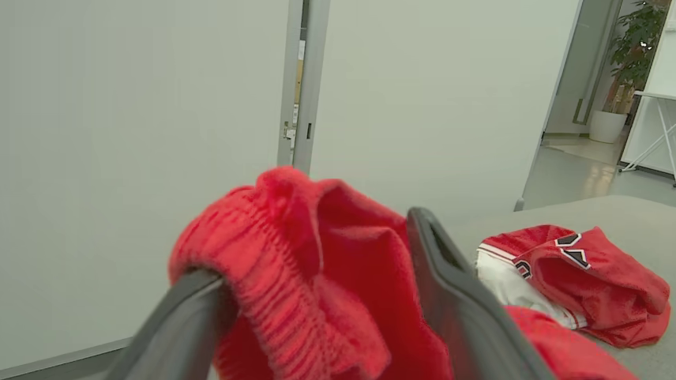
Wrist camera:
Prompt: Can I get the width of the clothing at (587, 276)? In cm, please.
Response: Something like 9.2 cm.

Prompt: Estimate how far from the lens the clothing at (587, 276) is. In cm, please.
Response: The depth is 42.6 cm.

